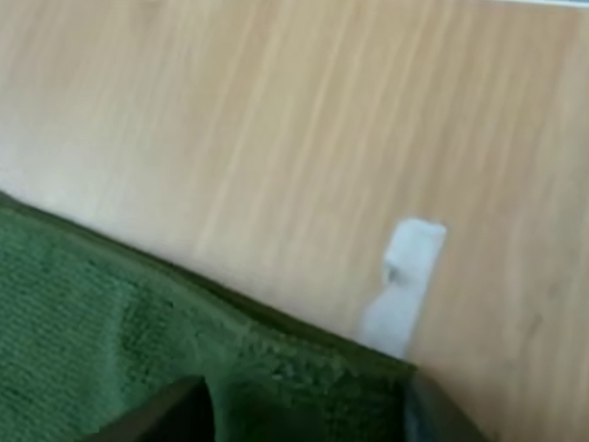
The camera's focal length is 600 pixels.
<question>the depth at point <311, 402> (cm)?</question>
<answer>11.9 cm</answer>
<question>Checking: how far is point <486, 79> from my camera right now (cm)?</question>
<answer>13.4 cm</answer>
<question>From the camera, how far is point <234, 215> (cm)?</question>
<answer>15.8 cm</answer>
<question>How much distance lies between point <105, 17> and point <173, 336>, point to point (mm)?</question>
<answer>116 mm</answer>
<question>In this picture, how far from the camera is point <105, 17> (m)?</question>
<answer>0.205 m</answer>
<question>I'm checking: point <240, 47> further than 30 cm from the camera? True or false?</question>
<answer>false</answer>
